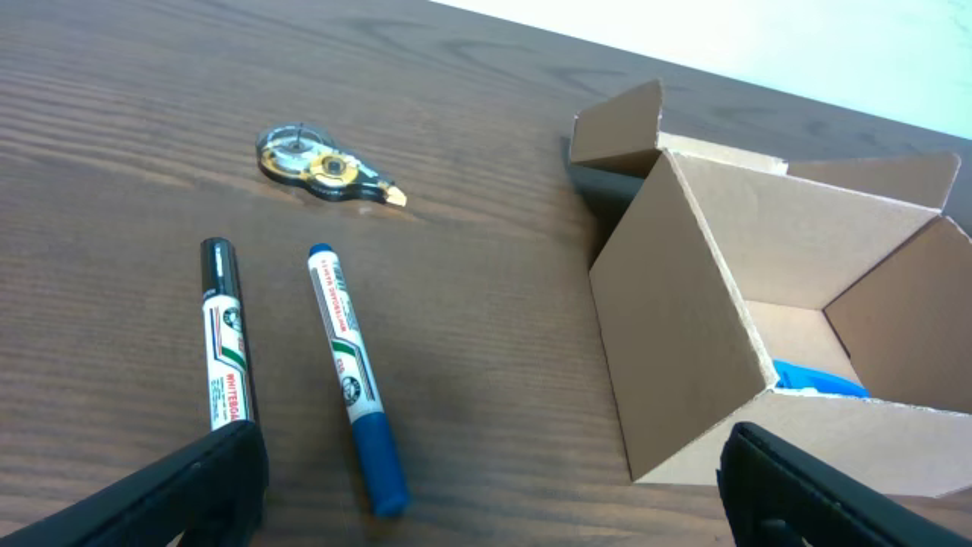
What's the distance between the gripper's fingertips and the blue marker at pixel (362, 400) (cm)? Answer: Approximately 12.8 cm.
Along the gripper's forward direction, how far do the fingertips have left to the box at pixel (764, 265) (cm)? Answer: About 22.5 cm, forward only.
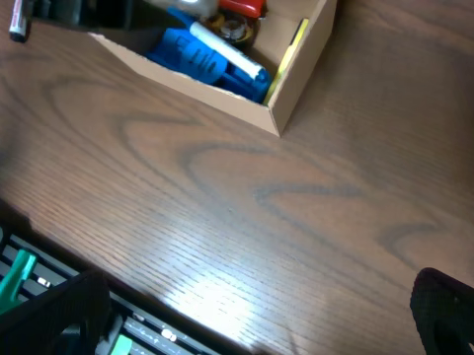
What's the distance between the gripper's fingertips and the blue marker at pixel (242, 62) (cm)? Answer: Approximately 27.2 cm.
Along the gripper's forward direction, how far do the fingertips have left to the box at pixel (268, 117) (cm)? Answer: About 20.7 cm, forward only.
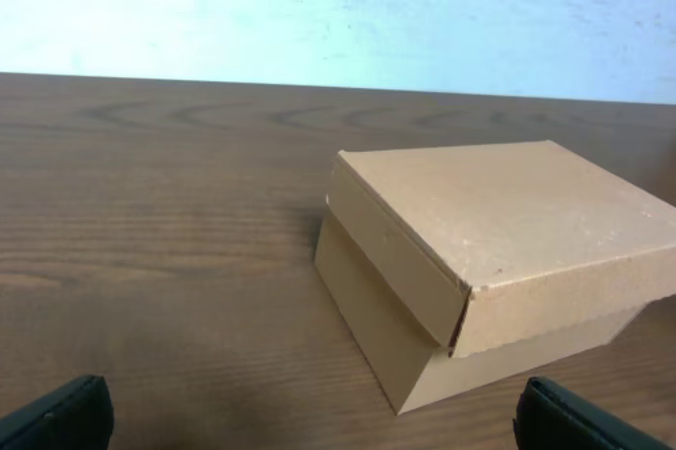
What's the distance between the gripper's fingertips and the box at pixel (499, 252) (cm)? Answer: Approximately 14.7 cm.
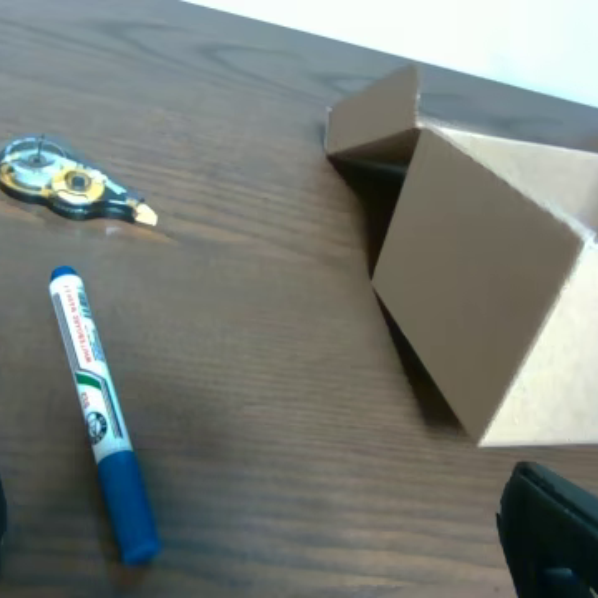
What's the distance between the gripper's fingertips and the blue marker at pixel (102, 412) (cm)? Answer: Approximately 13.4 cm.
